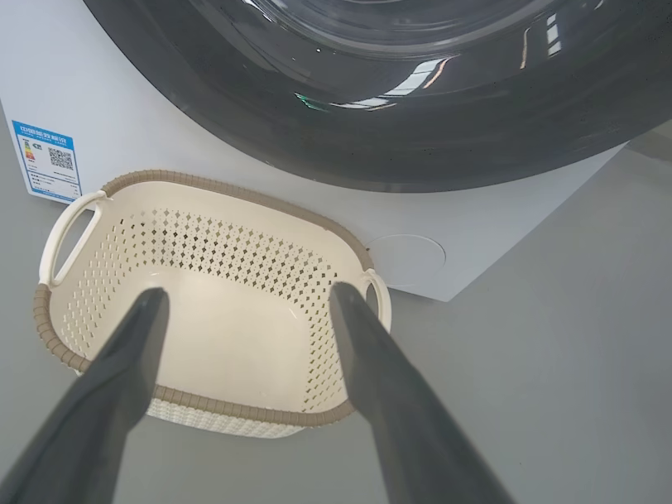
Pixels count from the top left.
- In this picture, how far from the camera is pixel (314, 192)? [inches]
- 16.9 in.
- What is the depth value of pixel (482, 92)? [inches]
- 12.3 in.
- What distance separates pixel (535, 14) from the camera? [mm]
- 296 mm.
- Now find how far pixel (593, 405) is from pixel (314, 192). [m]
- 0.468 m.
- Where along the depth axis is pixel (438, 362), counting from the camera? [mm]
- 540 mm.
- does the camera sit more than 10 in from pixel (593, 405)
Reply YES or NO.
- YES.
